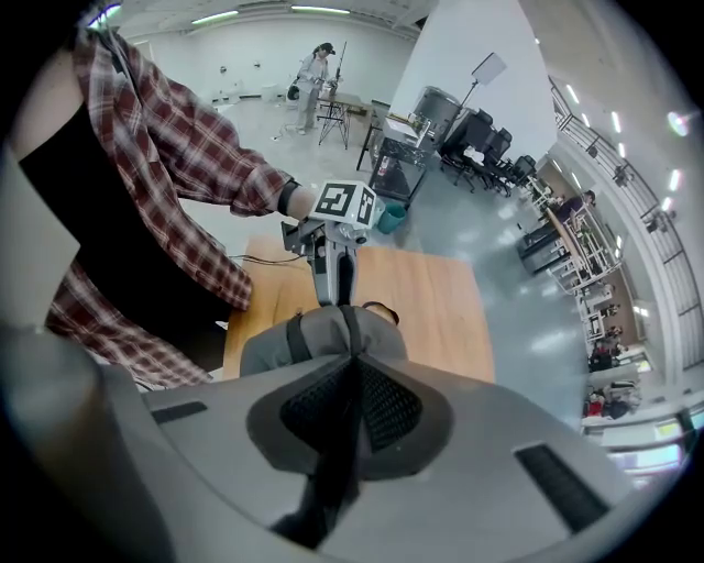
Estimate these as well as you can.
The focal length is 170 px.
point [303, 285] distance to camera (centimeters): 52.9
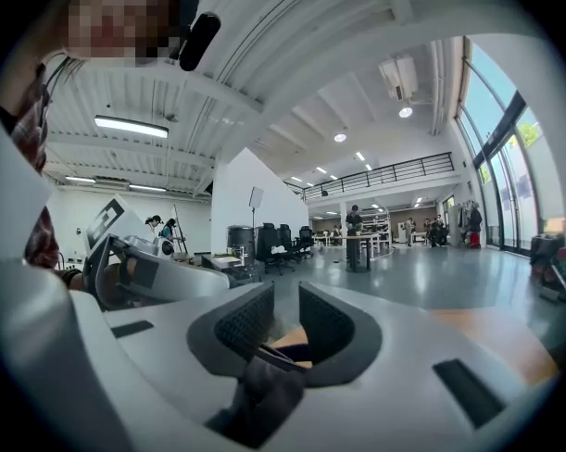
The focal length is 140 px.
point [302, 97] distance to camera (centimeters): 124.4
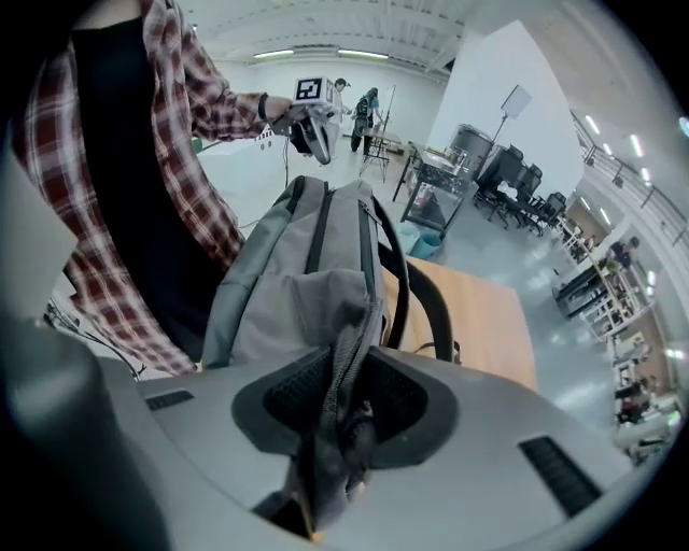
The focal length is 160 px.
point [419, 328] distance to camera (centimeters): 39.9
